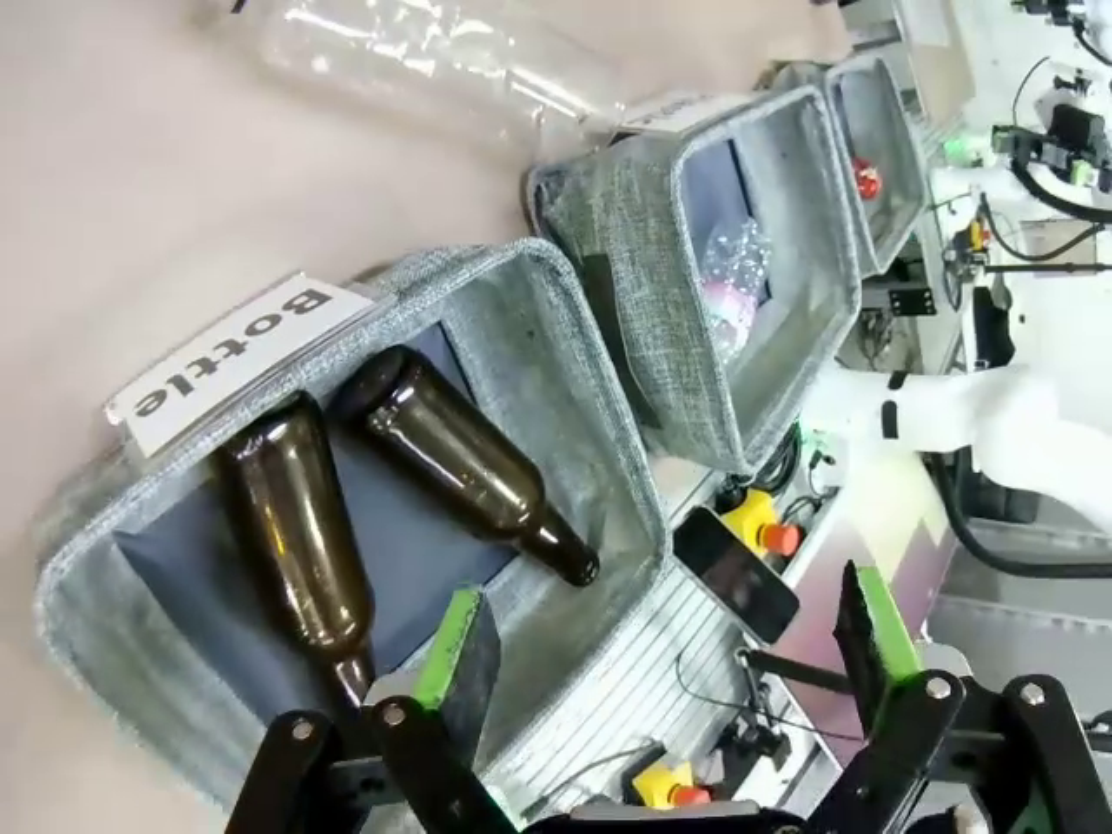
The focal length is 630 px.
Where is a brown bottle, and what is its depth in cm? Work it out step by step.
Location: (442, 442)
Endpoints: (446, 506), (507, 439)
Span in pixels = √((507 − 446)² + (506 − 439)²) = 91 px
Real span ≈ 4.7 cm
Depth = focal length × real span ÷ span in pixels = 630 × 4.7 ÷ 91 = 32.5 cm
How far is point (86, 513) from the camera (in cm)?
17.7
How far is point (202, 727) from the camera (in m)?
0.242
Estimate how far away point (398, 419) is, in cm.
29.0
